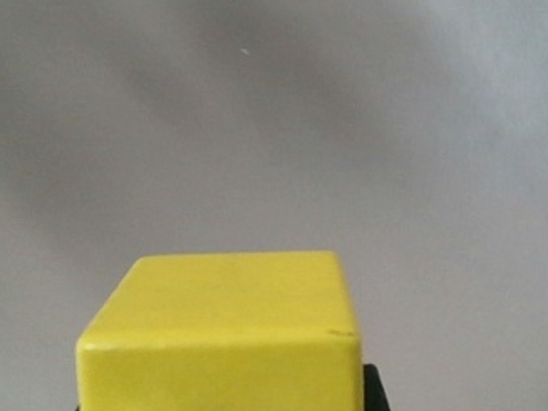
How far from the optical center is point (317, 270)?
154mm

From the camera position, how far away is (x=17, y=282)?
453 mm

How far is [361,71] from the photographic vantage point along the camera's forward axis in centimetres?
37.4

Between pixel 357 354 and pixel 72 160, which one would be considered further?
pixel 72 160

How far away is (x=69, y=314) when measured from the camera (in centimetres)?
45.1

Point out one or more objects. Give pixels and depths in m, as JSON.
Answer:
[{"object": "yellow block", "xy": [222, 398], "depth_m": 0.120}]

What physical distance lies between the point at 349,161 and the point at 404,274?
3.03 inches

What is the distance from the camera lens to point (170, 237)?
422mm

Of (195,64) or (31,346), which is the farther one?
(31,346)

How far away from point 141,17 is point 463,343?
0.279 metres

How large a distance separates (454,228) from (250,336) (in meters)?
0.289

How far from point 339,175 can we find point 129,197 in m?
0.136

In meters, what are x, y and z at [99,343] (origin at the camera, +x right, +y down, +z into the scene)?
(-0.032, 0.025, 0.120)

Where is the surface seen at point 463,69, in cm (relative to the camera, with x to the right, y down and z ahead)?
(10.8, -7.7, 36.3)

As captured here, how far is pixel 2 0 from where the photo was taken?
40.2cm

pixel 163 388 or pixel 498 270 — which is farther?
pixel 498 270

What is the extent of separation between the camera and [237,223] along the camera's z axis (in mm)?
411

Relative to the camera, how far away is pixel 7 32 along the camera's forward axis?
1.334ft
